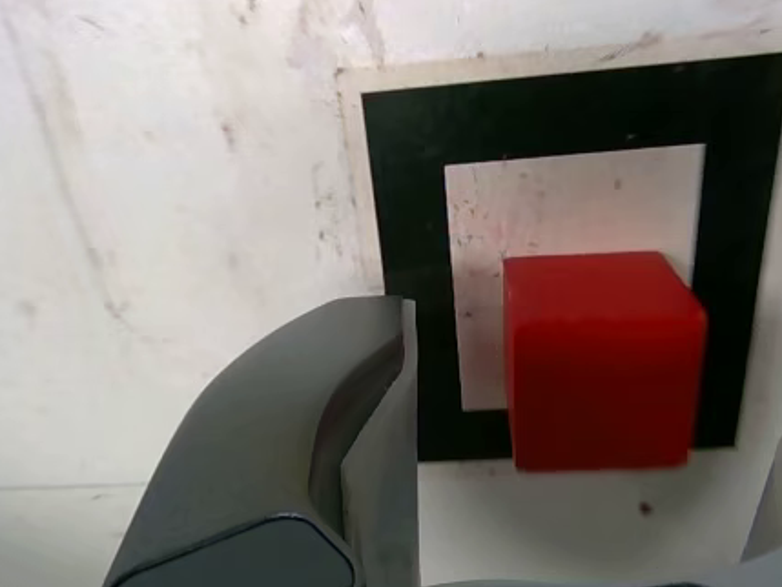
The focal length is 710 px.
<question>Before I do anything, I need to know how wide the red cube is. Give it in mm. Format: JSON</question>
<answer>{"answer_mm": 41}</answer>
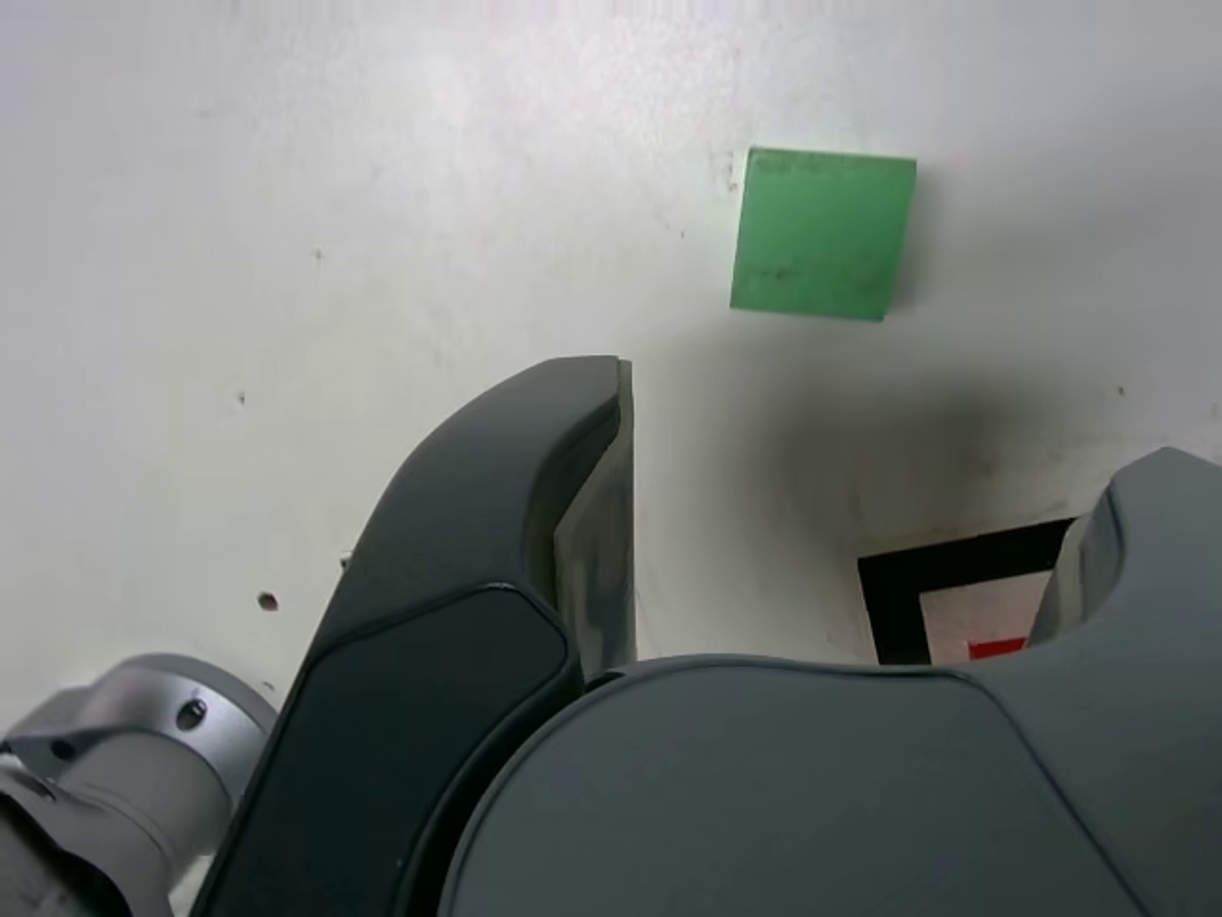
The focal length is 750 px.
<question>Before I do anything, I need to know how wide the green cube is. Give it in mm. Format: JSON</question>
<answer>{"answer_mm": 40}</answer>
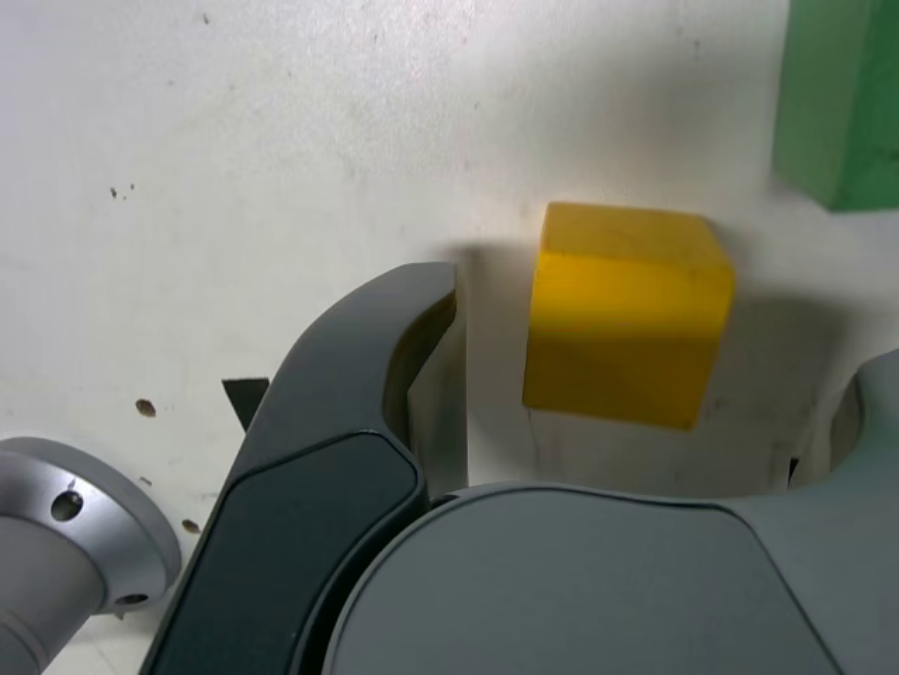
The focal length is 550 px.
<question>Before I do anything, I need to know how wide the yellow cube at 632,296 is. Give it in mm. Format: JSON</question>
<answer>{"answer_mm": 40}</answer>
